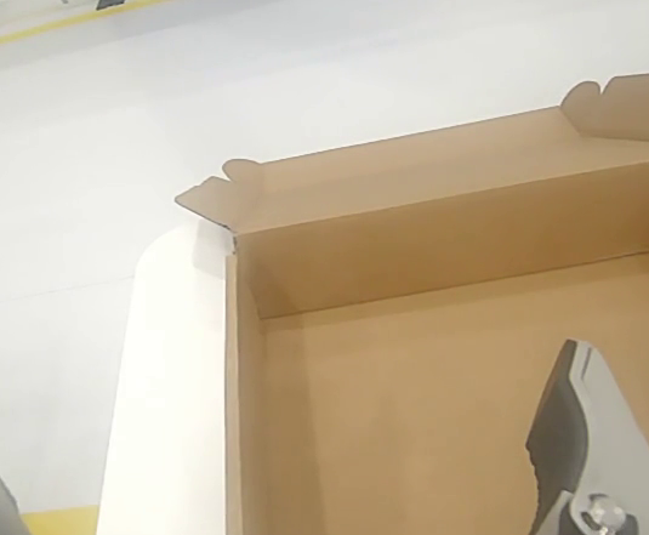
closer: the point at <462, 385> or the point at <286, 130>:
The point at <462, 385>.
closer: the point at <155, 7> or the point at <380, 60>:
The point at <380, 60>.
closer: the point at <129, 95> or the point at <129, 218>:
The point at <129, 218>.
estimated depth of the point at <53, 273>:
1.60 m.
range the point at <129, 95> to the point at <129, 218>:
0.77 m.
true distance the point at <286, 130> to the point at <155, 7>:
1.39 m.
